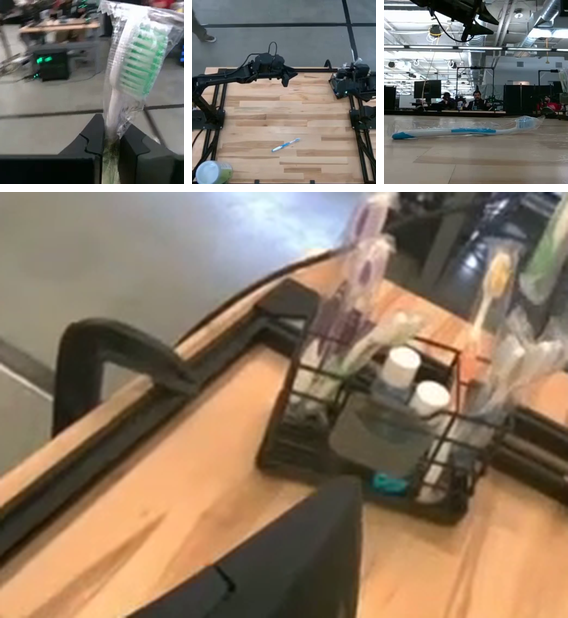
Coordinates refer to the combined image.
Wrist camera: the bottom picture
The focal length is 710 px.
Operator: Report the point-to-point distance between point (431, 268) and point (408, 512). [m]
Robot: 1.53m
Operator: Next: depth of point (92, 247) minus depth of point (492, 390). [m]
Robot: 1.72m
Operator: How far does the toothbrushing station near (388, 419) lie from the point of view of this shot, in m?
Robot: 0.45m
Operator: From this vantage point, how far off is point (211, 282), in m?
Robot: 2.14m
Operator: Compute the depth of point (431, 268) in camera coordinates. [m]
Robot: 1.93m
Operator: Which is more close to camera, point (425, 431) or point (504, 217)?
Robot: point (425, 431)
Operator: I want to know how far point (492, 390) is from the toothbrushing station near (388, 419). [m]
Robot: 0.07m
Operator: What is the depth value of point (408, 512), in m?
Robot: 0.51m
